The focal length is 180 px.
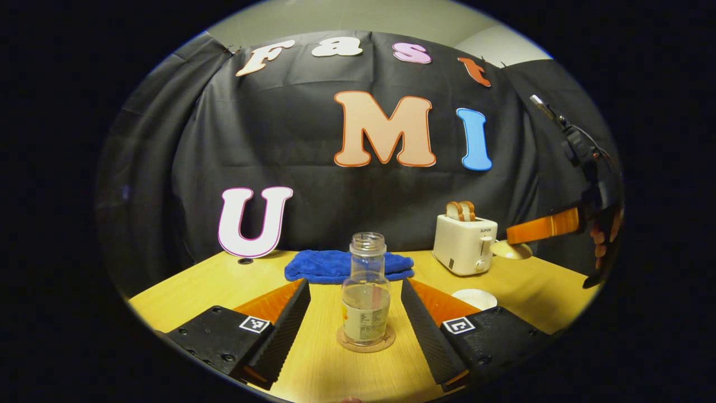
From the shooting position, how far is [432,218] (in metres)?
0.577

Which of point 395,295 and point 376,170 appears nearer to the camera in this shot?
point 395,295

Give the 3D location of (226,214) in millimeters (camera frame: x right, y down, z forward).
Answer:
(-463, 41, 506)

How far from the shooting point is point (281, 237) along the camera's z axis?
1.905 feet

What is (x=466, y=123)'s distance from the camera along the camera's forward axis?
0.527 metres

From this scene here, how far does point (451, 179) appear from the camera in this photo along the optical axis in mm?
555

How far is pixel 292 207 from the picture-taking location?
1.864 feet

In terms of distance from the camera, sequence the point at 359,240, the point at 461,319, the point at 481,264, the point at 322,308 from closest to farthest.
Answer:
the point at 461,319
the point at 359,240
the point at 322,308
the point at 481,264

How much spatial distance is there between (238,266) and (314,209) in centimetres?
32.5

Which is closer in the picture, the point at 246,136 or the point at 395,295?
the point at 395,295

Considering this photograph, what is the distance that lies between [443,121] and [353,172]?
0.402 meters

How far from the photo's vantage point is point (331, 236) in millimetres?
600

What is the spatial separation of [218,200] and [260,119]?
36.7 centimetres

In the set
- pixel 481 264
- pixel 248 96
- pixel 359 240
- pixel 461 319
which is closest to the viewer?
pixel 461 319

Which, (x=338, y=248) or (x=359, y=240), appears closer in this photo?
(x=359, y=240)

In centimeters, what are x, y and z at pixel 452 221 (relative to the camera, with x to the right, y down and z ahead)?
(25.5, 5.3, 43.0)

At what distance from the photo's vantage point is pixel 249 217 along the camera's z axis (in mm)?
553

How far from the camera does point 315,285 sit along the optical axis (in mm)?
366

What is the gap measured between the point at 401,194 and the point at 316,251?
13.36 inches

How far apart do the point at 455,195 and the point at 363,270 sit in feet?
1.718

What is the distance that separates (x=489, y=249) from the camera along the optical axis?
14.02 inches

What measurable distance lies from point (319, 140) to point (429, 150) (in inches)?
14.52

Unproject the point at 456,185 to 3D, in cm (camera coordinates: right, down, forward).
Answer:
(34.4, -7.5, 55.6)
